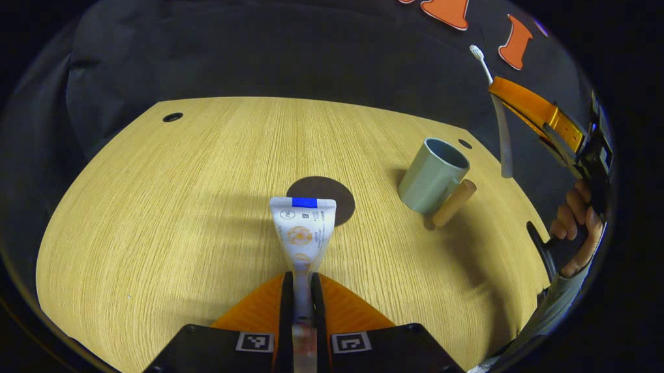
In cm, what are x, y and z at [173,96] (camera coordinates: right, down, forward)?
(-46.1, -31.7, 43.4)

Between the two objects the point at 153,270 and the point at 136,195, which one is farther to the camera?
the point at 136,195

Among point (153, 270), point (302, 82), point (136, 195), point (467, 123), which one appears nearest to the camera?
point (153, 270)

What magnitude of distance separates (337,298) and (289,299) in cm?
2.7

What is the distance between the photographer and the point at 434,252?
0.268 m

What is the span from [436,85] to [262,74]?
53.3 cm

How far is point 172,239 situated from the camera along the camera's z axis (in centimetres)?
19.7

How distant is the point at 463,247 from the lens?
0.285 m

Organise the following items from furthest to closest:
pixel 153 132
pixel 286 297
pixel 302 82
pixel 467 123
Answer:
pixel 467 123 > pixel 302 82 > pixel 153 132 > pixel 286 297

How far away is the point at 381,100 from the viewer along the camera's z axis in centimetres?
59.4

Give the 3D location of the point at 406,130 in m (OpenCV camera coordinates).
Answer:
(0.217, -0.179, 0.553)

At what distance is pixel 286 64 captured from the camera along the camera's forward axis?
450 mm

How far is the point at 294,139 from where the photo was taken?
40.5cm

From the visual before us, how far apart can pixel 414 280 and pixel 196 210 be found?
310 mm

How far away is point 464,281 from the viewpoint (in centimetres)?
23.7

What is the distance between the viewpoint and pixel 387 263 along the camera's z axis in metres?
0.245

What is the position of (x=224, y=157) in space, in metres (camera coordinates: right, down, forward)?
(-0.185, -0.059, 0.325)

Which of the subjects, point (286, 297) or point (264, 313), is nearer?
point (264, 313)

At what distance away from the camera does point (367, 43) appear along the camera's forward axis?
1.372 ft

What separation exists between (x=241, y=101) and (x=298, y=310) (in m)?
0.579

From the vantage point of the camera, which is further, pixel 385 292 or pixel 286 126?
pixel 286 126

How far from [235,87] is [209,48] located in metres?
0.159

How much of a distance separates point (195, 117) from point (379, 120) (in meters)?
0.492
